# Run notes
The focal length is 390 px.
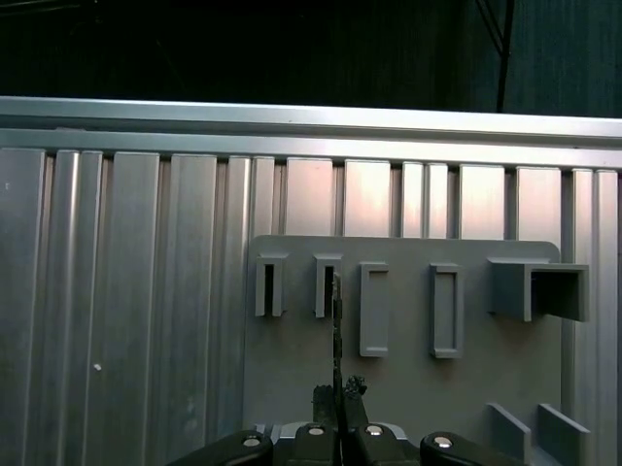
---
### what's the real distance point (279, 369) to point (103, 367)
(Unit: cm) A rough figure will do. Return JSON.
{"value_cm": 12}

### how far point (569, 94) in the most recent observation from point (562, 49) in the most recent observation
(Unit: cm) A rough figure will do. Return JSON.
{"value_cm": 14}

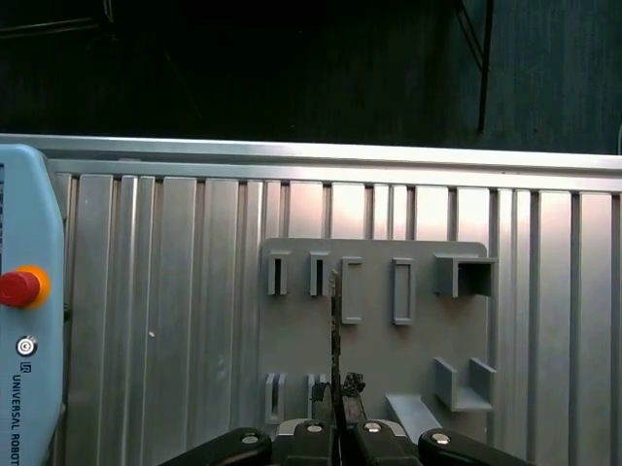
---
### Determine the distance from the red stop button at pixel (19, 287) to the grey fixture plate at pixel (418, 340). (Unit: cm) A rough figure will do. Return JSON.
{"value_cm": 34}

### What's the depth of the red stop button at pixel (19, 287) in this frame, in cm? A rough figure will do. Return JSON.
{"value_cm": 30}

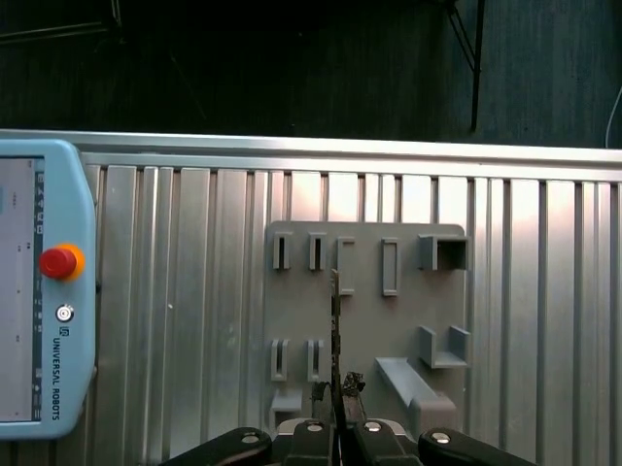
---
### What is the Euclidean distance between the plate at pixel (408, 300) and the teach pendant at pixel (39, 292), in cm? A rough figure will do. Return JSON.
{"value_cm": 37}

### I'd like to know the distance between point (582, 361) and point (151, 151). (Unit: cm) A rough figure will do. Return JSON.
{"value_cm": 52}

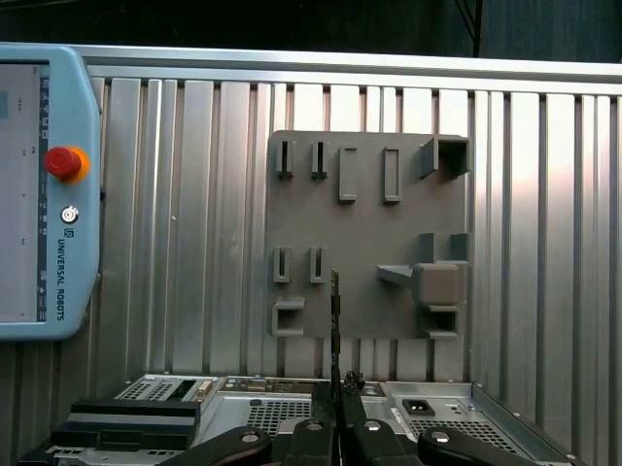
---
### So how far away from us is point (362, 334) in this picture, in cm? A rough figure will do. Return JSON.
{"value_cm": 40}

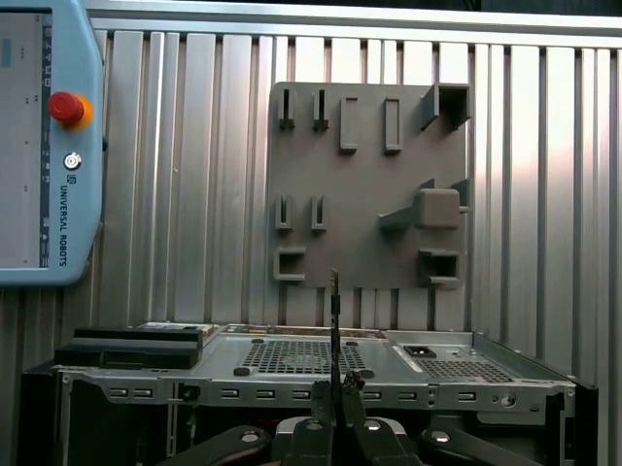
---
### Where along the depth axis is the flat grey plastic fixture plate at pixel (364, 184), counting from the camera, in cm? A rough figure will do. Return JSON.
{"value_cm": 41}

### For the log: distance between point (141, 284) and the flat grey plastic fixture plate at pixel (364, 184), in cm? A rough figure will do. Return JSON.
{"value_cm": 26}

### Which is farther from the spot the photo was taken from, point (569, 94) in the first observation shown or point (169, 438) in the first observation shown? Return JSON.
{"value": "point (569, 94) in the first observation shown"}

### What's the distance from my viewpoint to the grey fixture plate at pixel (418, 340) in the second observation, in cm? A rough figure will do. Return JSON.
{"value_cm": 35}

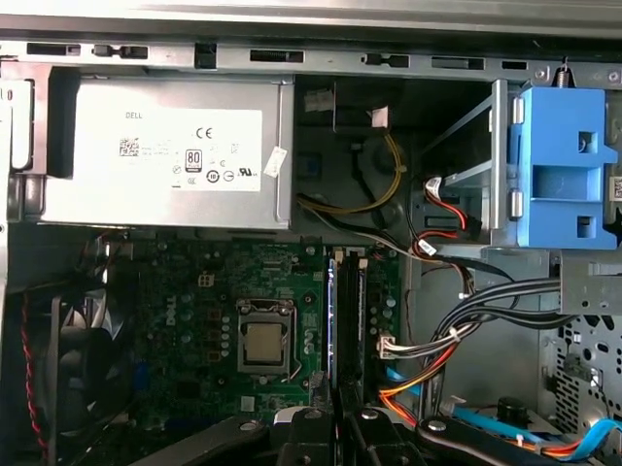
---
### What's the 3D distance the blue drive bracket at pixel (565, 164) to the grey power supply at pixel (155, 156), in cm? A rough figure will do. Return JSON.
{"value_cm": 21}

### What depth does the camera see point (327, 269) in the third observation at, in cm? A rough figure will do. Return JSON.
{"value_cm": 40}

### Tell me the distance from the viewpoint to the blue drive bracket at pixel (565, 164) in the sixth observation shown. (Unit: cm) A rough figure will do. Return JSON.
{"value_cm": 19}

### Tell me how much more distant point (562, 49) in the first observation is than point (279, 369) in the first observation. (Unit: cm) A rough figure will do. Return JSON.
{"value_cm": 87}

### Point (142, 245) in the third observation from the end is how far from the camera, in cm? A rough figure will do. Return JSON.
{"value_cm": 41}

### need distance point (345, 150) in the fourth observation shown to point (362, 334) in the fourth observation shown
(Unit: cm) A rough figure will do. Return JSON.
{"value_cm": 19}

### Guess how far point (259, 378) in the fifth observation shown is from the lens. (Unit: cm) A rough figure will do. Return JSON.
{"value_cm": 24}

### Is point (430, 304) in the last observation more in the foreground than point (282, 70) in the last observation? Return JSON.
{"value": false}

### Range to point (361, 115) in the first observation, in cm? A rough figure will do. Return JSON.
{"value_cm": 26}

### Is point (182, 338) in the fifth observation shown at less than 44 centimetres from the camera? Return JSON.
{"value": true}

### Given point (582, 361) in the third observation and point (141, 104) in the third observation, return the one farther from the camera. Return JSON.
{"value": "point (141, 104) in the third observation"}

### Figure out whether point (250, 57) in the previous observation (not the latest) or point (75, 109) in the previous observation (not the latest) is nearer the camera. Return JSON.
{"value": "point (75, 109) in the previous observation (not the latest)"}

